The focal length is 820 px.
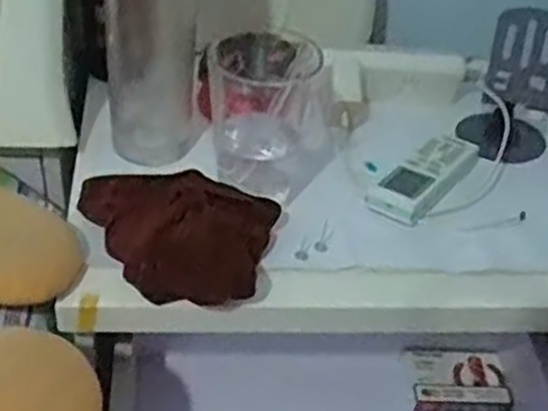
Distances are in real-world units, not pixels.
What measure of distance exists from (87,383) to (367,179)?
1.073 ft

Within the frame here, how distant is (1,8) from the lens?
0.65m

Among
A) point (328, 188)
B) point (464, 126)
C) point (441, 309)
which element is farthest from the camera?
point (464, 126)

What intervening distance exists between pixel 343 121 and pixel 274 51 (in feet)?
0.44

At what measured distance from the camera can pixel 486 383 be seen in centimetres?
78.9

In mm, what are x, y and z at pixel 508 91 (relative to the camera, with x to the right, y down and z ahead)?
(208, -99, 761)

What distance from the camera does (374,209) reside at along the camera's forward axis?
68.3 cm

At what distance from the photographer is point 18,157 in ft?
2.38

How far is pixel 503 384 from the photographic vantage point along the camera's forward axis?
78.6 centimetres

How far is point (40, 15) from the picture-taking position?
25.84 inches

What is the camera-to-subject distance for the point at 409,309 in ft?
2.02

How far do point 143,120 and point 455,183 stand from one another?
0.28 meters

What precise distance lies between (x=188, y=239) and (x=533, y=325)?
27.8 cm

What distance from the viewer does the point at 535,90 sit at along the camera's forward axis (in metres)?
0.79

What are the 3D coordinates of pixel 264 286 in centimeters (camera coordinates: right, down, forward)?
(-0.7, 6.2, 61.7)

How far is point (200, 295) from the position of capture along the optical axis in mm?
575

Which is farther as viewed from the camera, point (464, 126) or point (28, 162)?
point (464, 126)

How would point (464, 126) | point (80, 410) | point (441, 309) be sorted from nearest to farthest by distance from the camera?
point (80, 410), point (441, 309), point (464, 126)

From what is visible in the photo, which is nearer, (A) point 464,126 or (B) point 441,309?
(B) point 441,309

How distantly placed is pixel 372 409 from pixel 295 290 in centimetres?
19.7

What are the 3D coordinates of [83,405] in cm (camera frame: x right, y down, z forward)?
(-12.1, 12.7, 50.6)

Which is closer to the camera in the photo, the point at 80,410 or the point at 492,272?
the point at 80,410

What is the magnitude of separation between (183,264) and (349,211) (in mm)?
169
